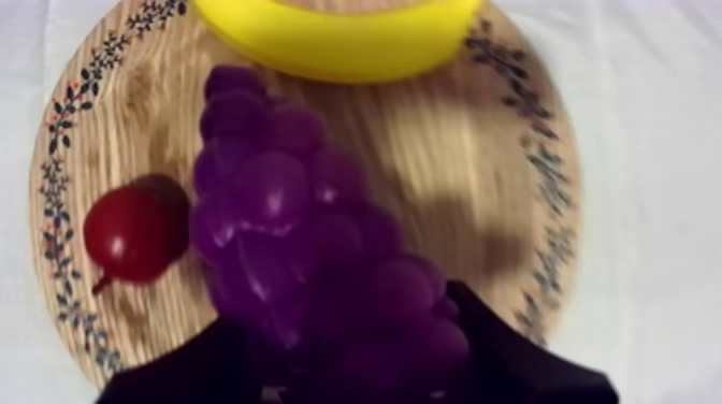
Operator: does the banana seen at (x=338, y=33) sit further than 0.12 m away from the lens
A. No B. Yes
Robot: B
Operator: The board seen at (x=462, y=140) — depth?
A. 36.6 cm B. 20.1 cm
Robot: B
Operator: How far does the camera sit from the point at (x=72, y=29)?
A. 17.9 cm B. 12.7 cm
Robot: A
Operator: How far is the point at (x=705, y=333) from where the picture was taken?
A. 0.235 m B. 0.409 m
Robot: A
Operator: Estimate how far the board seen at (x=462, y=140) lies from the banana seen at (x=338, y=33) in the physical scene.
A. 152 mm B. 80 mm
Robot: B
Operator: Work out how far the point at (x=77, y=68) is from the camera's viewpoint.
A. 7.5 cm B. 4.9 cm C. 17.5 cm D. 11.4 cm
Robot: C
